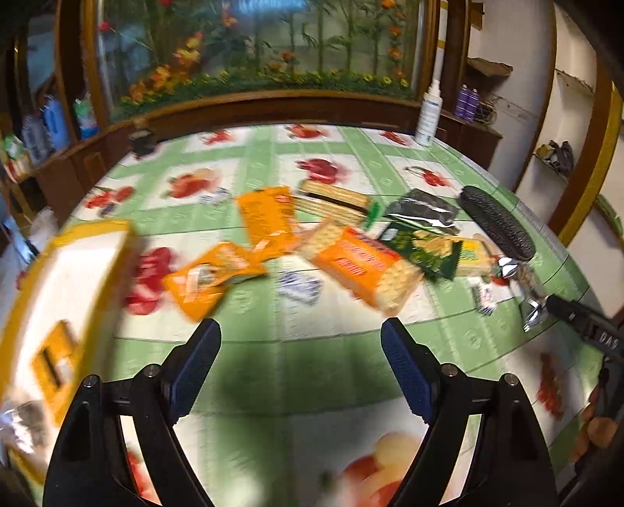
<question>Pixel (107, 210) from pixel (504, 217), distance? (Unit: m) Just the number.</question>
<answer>0.594</answer>
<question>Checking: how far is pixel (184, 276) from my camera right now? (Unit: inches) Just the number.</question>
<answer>7.6</answer>
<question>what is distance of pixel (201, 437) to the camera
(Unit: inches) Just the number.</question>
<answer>4.8</answer>
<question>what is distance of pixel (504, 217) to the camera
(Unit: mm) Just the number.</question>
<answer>237</answer>
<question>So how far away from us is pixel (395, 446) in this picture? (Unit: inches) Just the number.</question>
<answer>4.6</answer>
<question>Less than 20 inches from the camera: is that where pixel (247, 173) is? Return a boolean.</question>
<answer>True</answer>
